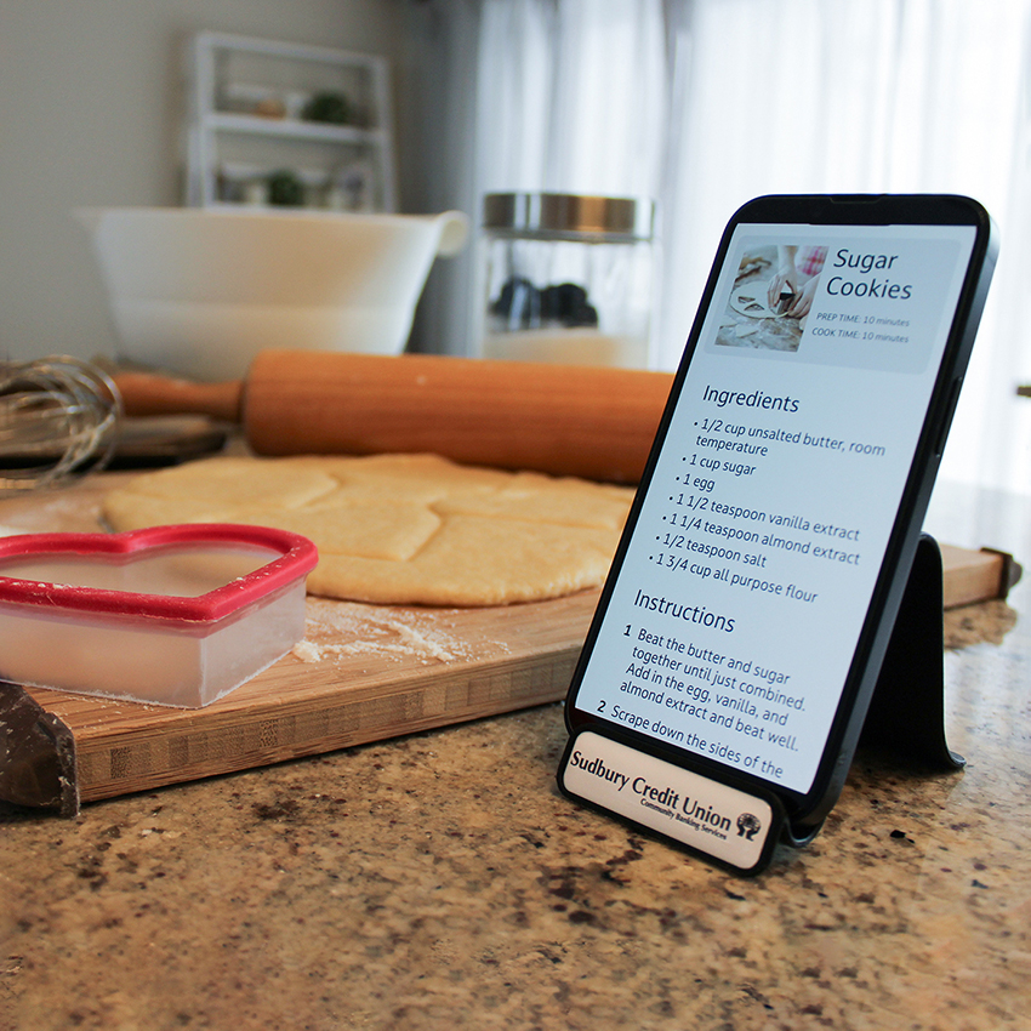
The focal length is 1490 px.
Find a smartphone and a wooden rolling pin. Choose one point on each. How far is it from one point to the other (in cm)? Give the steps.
Smartphone: at (776, 520), depth ≈ 36.3 cm
Wooden rolling pin: at (431, 409), depth ≈ 63.3 cm
Gap across the image ≈ 11.0 cm
Depth gap = 63.3 − 36.3 = 27.0 cm
Distance = √(gap across the image² + depth gap²) = √(11.0² + 27.0²) = 29.2 cm
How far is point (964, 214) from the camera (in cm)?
35.3
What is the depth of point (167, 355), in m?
0.726
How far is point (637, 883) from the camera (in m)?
0.350
